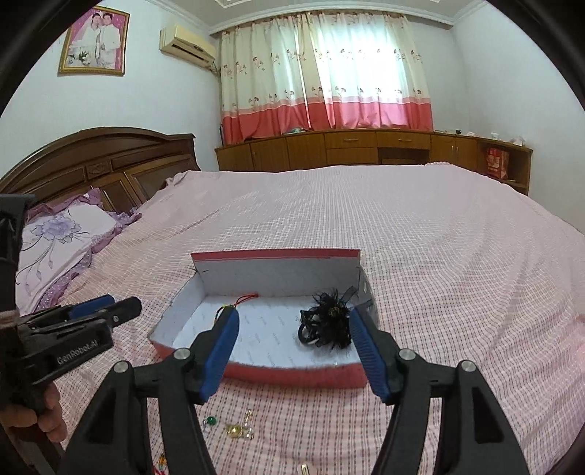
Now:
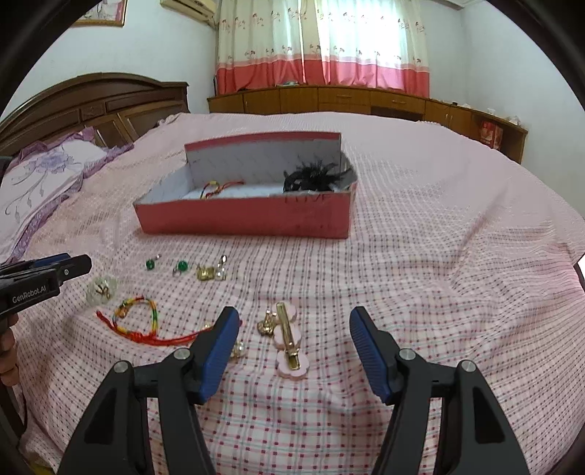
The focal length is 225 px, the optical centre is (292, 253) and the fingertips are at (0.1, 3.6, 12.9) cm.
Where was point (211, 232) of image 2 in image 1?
[233, 377]
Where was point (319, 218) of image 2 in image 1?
[339, 378]
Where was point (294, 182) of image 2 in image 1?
[311, 322]
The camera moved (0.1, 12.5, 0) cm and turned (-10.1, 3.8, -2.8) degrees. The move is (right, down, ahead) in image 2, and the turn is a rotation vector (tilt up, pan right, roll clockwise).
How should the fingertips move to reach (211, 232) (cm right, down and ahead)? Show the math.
Same point in image 1: (233, 377)
Lens distortion: too large to triangulate
Depth by eye ≈ 24.3 cm
Right of the camera ≈ -9.2 cm
Down from the camera ≈ -2.3 cm
Offset = (right, down, depth) - fingertips = (-9.2, -2.3, 24.3) - (0.1, 3.6, 12.9) = (-9.3, -5.9, 11.4) cm
Between the fingers? no
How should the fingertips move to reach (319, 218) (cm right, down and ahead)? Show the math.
Same point in image 1: (339, 378)
Lens distortion: too large to triangulate
Depth by eye ≈ 21.6 cm
Right of the camera = (x - centre x) × depth / focal length = (319 - 292) × 21.6 / 225 = 2.6 cm
Down from the camera = (y - centre y) × depth / focal length = (218 - 253) × 21.6 / 225 = -3.4 cm
Offset = (right, down, depth) - fingertips = (2.6, -3.4, 21.6) - (0.1, 3.6, 12.9) = (2.5, -7.0, 8.7) cm
Between the fingers? no
